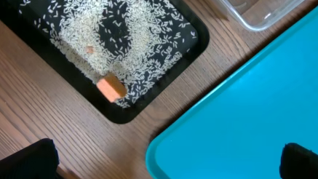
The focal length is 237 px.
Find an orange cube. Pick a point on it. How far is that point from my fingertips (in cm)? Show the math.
Where the fingertips would meet: at (167, 152), depth ≈ 9.5 cm
Orange cube: at (111, 88), depth ≈ 32.3 cm
Ahead = object depth - fingertip depth = 32.3 - 9.5 = 22.8 cm
Right of the fingertips ≈ -7.8 cm
Down from the fingertips ≈ -0.6 cm
Straight-line distance = √(ahead² + right² + down²) = √(22.8² + (-7.8)² + (-0.6)²) = 24.1 cm
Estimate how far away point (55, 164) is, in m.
0.096
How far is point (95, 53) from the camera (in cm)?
35.1
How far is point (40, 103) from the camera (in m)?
0.365
